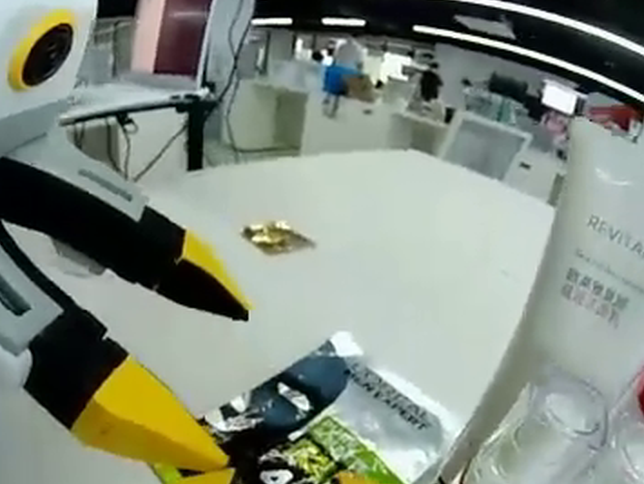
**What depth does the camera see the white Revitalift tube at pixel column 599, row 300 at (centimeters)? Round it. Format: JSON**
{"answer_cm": 9}

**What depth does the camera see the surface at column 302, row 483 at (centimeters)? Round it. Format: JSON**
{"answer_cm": 16}

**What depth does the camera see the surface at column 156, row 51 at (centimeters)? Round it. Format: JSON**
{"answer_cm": 64}

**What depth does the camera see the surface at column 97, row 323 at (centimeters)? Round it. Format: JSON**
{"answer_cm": 10}

